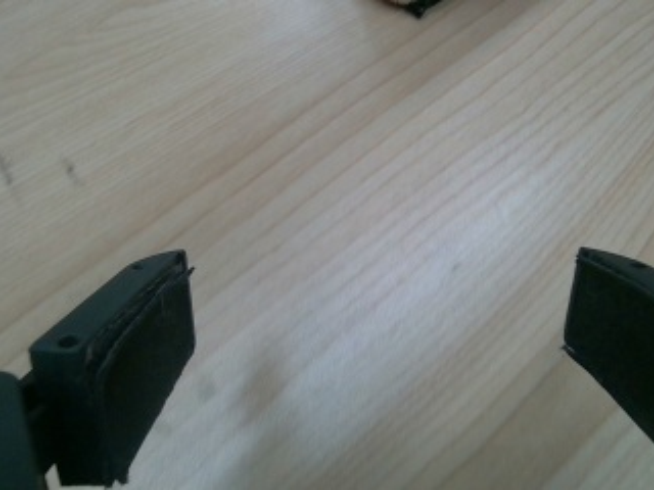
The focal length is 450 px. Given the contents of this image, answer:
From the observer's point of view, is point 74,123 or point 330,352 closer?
point 330,352

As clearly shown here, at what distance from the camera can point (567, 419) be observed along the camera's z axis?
123mm

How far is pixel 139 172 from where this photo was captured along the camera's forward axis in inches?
6.61

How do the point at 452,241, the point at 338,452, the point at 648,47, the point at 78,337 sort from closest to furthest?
the point at 78,337
the point at 338,452
the point at 452,241
the point at 648,47

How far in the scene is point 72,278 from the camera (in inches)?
5.99

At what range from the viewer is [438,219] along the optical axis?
0.152m

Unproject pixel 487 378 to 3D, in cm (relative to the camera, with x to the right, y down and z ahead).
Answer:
(4.7, 3.9, 13.0)

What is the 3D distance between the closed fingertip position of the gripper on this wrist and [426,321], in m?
0.036

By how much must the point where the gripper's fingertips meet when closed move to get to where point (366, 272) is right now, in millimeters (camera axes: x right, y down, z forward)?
(2, 2, 32)

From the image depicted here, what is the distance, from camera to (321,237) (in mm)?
152

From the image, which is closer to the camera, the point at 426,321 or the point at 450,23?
the point at 426,321

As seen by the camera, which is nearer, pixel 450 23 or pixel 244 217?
pixel 244 217

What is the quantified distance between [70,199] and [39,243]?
0.064 feet

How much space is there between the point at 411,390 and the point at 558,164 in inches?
3.79

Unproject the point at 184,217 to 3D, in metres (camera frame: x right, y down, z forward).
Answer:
(-0.051, -0.010, 0.159)

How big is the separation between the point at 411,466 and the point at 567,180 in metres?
0.109

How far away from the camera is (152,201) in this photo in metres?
0.163

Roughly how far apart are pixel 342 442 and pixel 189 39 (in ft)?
0.571

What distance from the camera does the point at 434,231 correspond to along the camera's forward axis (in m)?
0.150

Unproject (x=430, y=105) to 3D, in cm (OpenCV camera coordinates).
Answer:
(4.0, -5.4, 17.1)

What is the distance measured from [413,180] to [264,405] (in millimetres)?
90

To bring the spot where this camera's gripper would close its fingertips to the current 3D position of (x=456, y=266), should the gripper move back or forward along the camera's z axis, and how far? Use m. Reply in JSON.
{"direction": "forward", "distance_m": 0.031}

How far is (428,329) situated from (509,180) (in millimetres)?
62

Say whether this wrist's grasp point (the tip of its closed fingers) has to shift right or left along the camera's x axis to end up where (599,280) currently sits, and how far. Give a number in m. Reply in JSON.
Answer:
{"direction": "right", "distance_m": 0.042}

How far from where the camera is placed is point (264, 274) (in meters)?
0.148

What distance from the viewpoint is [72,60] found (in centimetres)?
19.4

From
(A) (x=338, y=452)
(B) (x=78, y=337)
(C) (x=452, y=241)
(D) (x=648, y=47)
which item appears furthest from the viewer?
(D) (x=648, y=47)
